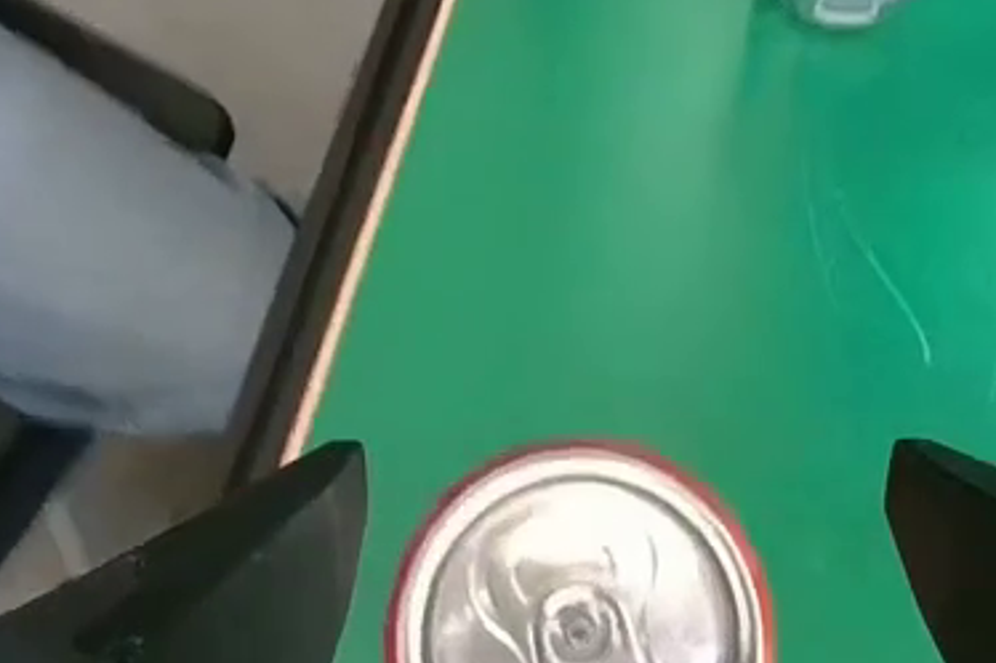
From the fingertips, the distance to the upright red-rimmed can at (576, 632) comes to 3.2 cm.
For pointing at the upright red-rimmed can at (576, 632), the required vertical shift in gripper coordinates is down.
